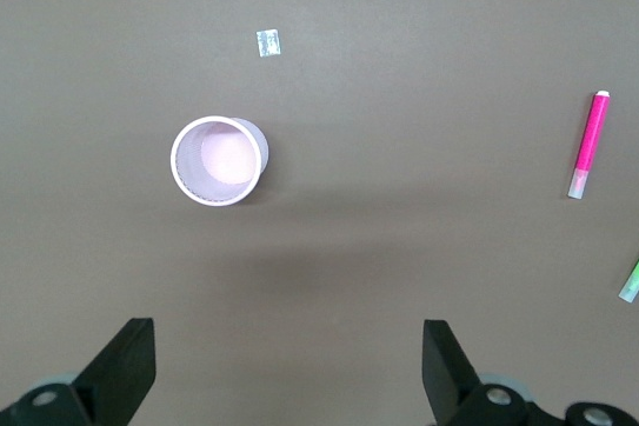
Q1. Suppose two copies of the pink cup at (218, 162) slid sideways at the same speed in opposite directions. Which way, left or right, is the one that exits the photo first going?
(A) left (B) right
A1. A

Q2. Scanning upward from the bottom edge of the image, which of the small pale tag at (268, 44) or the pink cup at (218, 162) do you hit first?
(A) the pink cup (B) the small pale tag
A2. A

